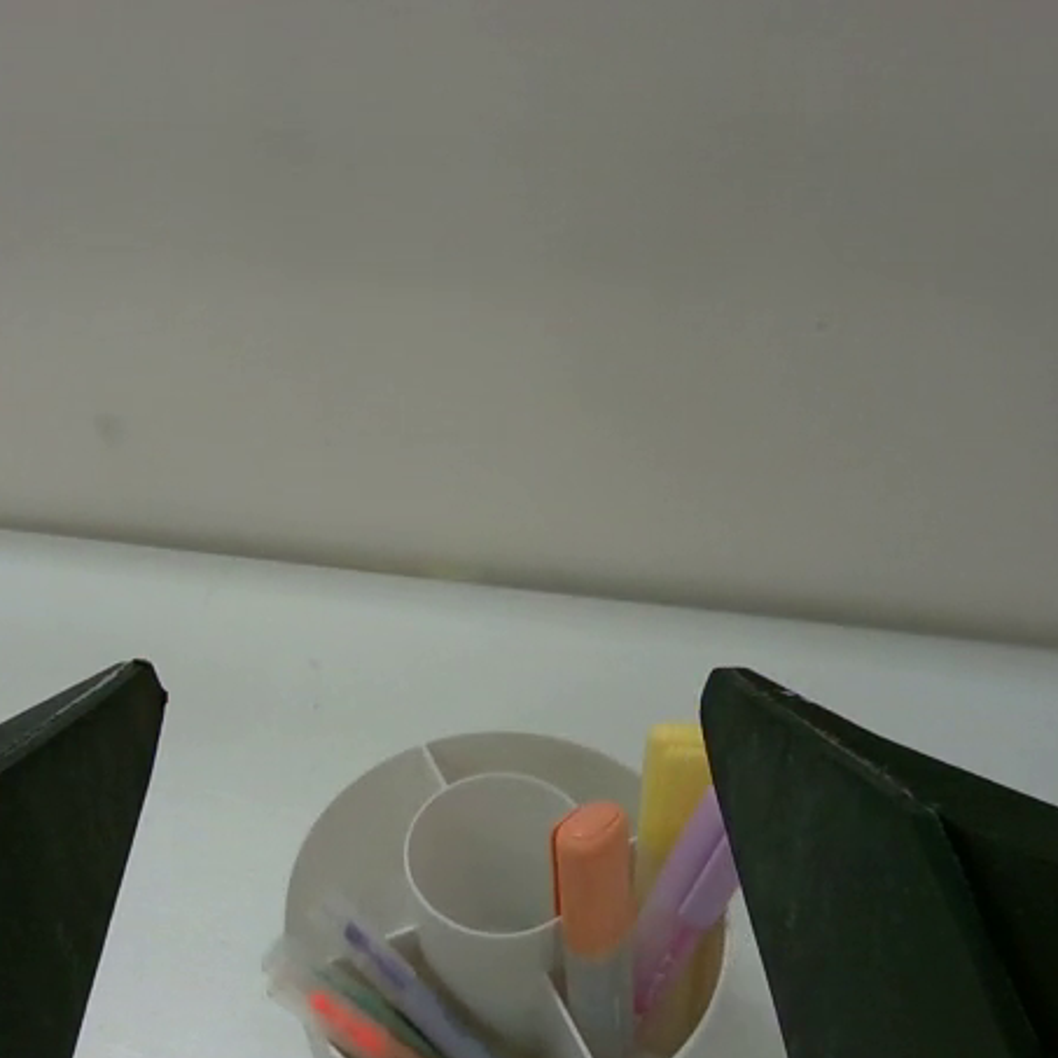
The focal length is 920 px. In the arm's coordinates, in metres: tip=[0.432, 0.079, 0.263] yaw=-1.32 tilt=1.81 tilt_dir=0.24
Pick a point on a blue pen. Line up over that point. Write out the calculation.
Blue pen: at (372, 956)
Going straight down, the gripper lands: below the picture
Gap right in the picture ≈ -0.027 m
Gap up in the picture ≈ 0.056 m
Picture right, in the arm's axes = (cos(yaw), sin(yaw)) = (cos(-1.32), sin(-1.32)) = (0.248, -0.969)
Picture up, in the arm's axes = (-sin(yaw), cos(yaw)) = (0.969, 0.248)
Move = gap right × picture right + gap up × picture up = -0.027 × (0.248, -0.969) + 0.056 × (0.969, 0.248) = (0.048, 0.040) m
Target = tip + move = (0.432, 0.079) + (0.048, 0.040) = (0.480, 0.119) m
Distance to move = √(0.048² + 0.040²) = 0.062 m
Lined up before moving (within 0.02 m)? 0.062 ≥ 0.02, so no
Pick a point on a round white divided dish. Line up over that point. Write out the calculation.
Round white divided dish: at (444, 816)
Going straight down, the gripper lands: below the picture
Gap right in the picture ≈ -0.002 m
Gap up in the picture ≈ 0.092 m
Picture right, in the arm's axes = (cos(yaw), sin(yaw)) = (cos(-1.32), sin(-1.32)) = (0.248, -0.969)
Picture up, in the arm's axes = (-sin(yaw), cos(yaw)) = (0.969, 0.248)
Move = gap right × picture right + gap up × picture up = -0.002 × (0.248, -0.969) + 0.092 × (0.969, 0.248) = (0.089, 0.025) m
Target = tip + move = (0.432, 0.079) + (0.089, 0.025) = (0.521, 0.104) m
Distance to move = √(0.089² + 0.025²) = 0.092 m
Lined up before moving (within 0.02 m)? 0.092 ≥ 0.02, so no
